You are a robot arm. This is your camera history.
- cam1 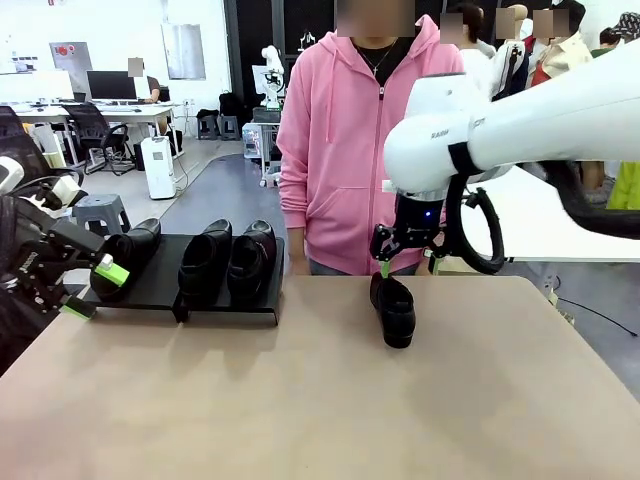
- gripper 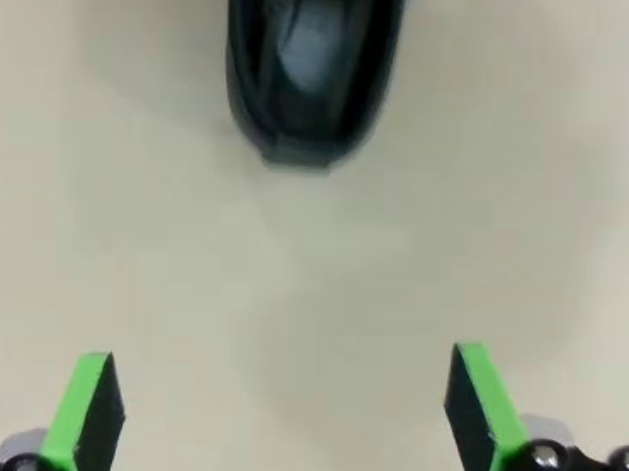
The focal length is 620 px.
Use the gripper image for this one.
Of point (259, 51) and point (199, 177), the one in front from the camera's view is point (259, 51).
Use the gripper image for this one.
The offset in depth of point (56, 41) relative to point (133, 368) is -0.074 meters.
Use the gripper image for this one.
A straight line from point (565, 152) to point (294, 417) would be 0.236 meters long.
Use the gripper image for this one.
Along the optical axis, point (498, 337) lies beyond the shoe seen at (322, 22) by 0.150 meters.
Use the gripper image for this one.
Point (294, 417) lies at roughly 0.395 meters from the camera.
